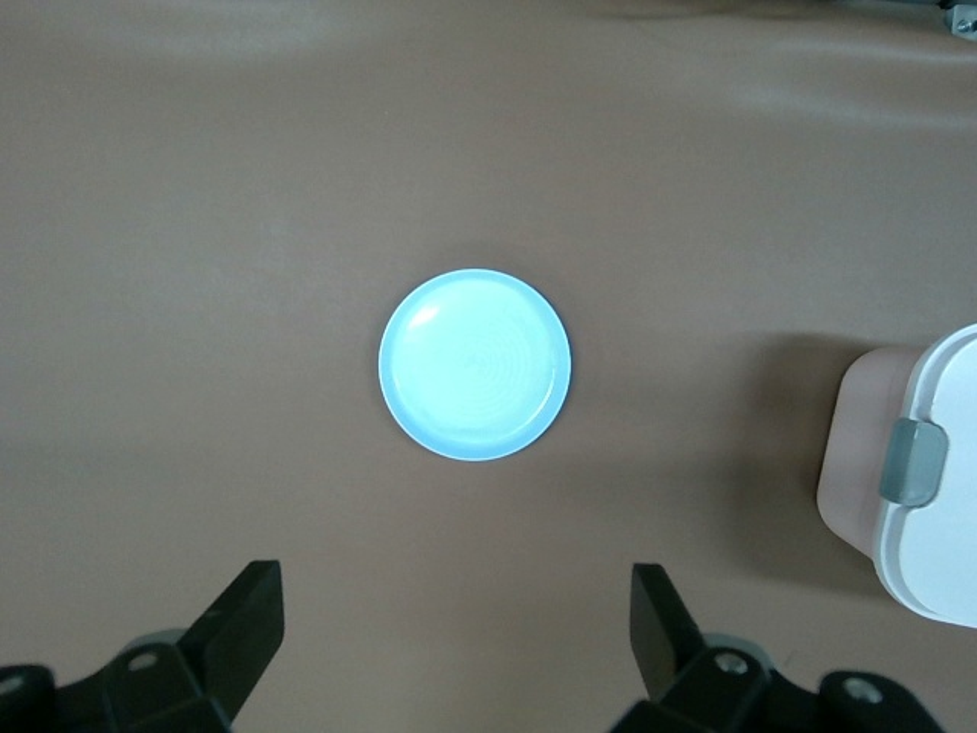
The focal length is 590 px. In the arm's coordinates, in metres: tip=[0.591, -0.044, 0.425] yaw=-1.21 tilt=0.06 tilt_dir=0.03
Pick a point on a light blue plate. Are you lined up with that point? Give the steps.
Light blue plate: pixel (473, 347)
Where the gripper would land: (476, 421)
Offset right in the picture ≈ -0.001 m
Offset up in the picture ≈ 0.074 m
Picture right, in the arm's axes = (cos(yaw), sin(yaw)) = (cos(-1.21), sin(-1.21)) = (0.353, -0.936)
Picture up, in the arm's axes = (-sin(yaw), cos(yaw)) = (0.936, 0.353)
Move = offset right * picture right + offset up * picture up = -0.001 * (0.353, -0.936) + 0.074 * (0.936, 0.353) = (0.069, 0.027) m
New position = tip + move = (0.591, -0.044) + (0.069, 0.027) = (0.660, -0.017) m
Length of the move = sqrt(0.069^2 + 0.027^2) = 0.074 m
Lined up (within 0.02 m)? 0.074 >= 0.02, so no
